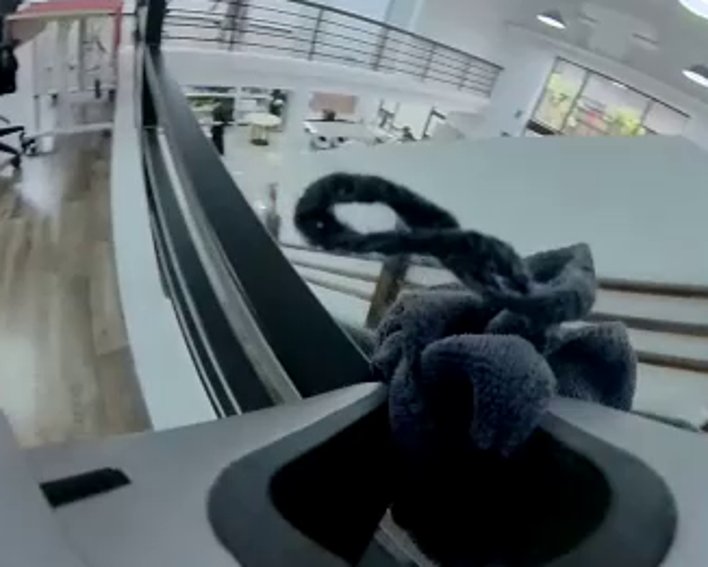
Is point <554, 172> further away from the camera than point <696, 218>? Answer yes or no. Yes.
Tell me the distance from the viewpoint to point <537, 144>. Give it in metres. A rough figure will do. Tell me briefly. 1.3 m, roughly.
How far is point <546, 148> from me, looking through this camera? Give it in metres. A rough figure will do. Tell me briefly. The depth is 1.3 m.
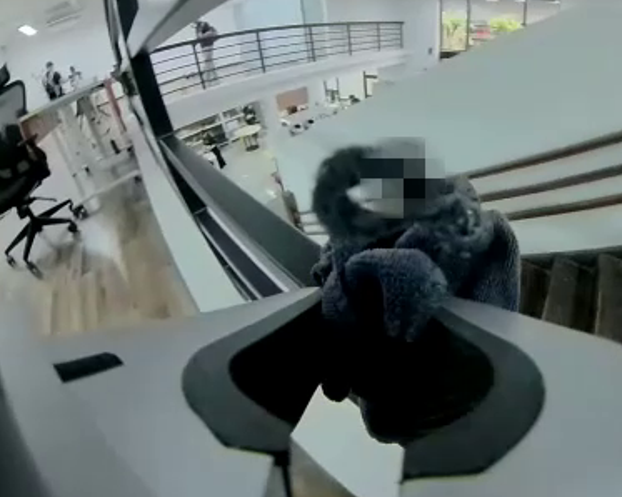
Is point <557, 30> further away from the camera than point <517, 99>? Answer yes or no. No.
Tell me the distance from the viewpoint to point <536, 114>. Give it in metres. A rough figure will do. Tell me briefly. 0.8 m, roughly.
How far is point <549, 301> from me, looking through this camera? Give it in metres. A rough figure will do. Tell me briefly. The depth is 1.0 m.
